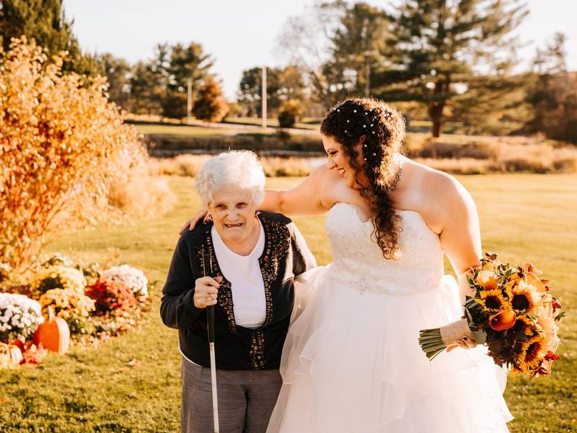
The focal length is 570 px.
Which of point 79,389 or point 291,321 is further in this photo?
point 79,389

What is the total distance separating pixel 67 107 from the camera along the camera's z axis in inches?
242

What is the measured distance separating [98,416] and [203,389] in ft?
6.63

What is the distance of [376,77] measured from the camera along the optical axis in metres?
37.9

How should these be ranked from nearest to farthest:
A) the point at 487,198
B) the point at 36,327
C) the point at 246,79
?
the point at 36,327
the point at 487,198
the point at 246,79

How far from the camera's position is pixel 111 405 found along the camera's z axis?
4.42 meters

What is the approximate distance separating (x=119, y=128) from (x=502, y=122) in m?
37.3

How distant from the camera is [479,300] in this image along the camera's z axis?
220 cm

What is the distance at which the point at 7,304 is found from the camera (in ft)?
17.0

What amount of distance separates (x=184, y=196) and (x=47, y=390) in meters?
11.8

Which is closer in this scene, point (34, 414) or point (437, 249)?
point (437, 249)

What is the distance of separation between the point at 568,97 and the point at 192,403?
2020 inches

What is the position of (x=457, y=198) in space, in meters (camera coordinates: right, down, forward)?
(0.75, -0.08, 2.52)

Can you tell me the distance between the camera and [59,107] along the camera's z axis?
608 cm

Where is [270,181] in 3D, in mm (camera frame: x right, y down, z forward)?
(-643, -1245, 20357)

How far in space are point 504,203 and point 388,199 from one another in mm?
16406

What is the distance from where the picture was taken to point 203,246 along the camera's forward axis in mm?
2580

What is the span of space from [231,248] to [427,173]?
0.96 metres

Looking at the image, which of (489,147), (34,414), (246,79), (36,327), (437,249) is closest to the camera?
(437,249)

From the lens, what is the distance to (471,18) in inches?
1428

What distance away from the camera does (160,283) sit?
7.80m

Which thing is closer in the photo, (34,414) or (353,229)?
(353,229)

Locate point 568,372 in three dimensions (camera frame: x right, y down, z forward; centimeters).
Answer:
(262, 146, 536)
